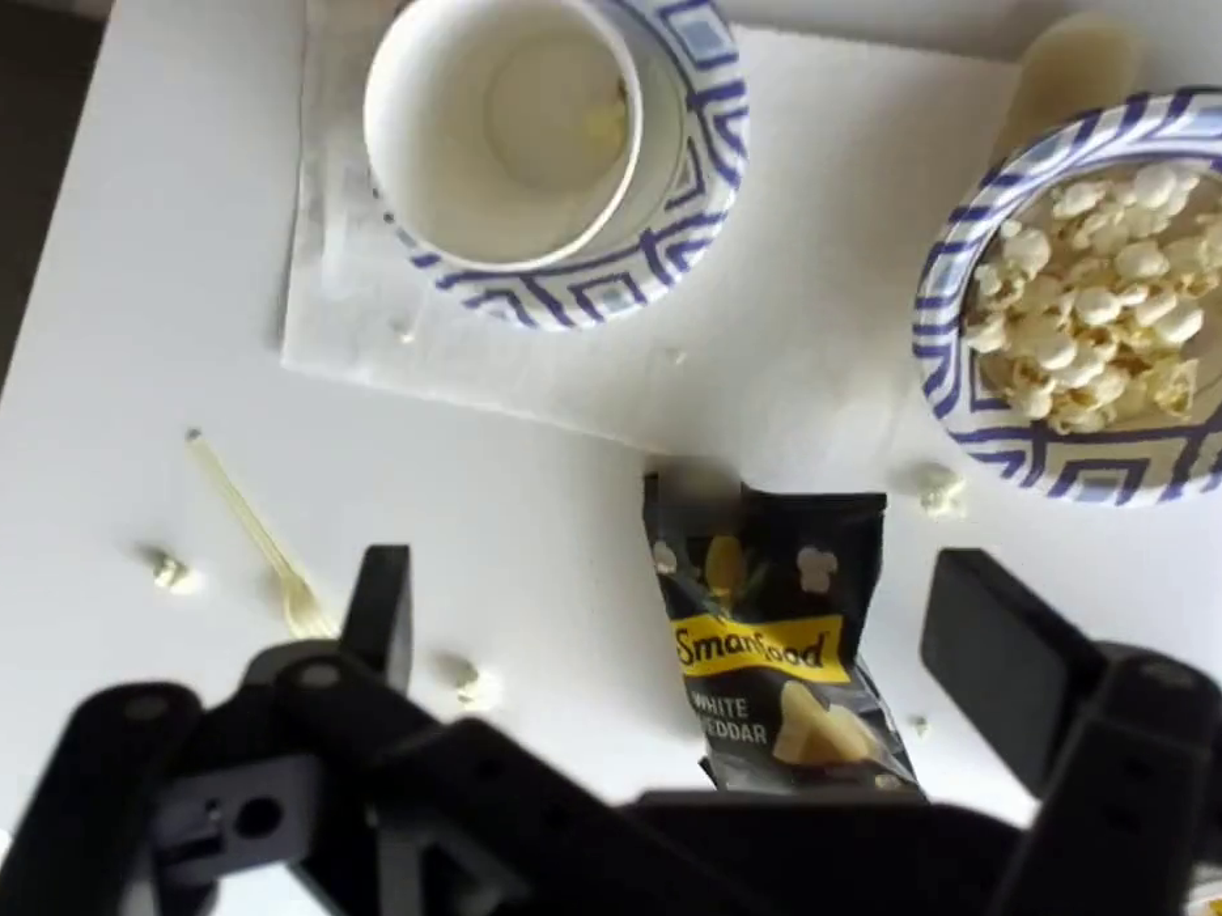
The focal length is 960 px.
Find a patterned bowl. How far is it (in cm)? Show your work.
Position in the image: (1161, 459)
Edge pixels: (1113, 107), (1113, 504)
Size in pixels = 504 - 107 = 397 px
True size ≈ 14.3 cm
Distance = focal length · true size / size in pixels = 960 · 14.3 / 397 = 34.6 cm
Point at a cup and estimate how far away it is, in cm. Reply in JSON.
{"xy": [504, 115], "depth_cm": 39.5}
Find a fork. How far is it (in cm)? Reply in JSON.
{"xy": [305, 616], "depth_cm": 51.5}
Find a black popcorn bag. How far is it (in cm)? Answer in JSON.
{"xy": [766, 558], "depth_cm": 39.4}
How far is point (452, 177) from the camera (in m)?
0.380
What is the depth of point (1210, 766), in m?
0.094
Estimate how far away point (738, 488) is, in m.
0.419
